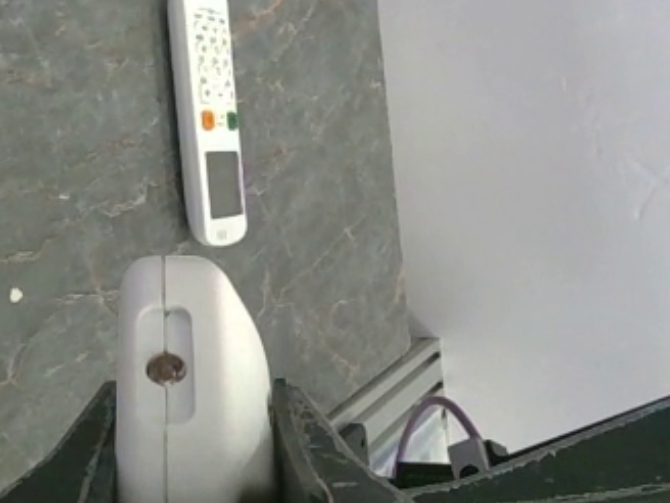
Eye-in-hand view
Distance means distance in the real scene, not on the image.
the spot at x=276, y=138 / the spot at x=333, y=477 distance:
501 mm.
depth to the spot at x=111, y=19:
435 mm.
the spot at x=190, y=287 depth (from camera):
118 mm.
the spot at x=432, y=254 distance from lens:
854 mm.
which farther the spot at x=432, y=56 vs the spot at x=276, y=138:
The spot at x=432, y=56.
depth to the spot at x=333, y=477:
101 mm.
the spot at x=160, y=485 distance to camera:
101 mm.
